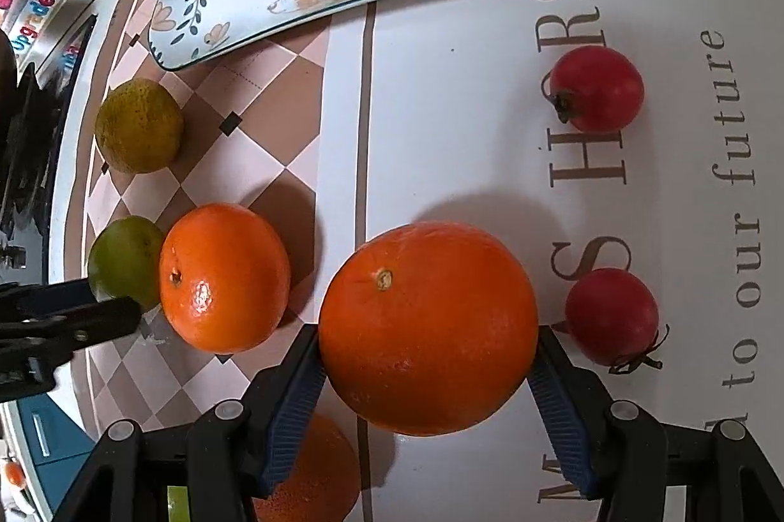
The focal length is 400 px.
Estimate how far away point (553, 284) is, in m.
0.131
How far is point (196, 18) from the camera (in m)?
0.202
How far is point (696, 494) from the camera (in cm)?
5.2
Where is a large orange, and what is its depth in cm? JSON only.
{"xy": [429, 314], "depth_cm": 8.7}
